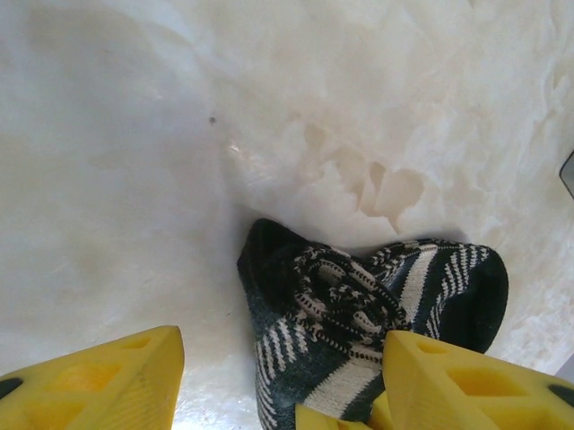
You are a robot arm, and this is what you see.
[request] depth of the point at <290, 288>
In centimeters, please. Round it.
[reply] It's roughly 11 cm from the lens.
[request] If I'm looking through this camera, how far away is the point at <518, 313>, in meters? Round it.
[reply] It's about 0.31 m away.
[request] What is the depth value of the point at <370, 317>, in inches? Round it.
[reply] The depth is 4 in.
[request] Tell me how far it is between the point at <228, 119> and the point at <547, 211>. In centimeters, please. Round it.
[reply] Somewhere around 25 cm.
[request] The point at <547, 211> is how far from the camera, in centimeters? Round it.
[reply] I'd say 24 cm.
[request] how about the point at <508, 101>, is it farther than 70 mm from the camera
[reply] yes
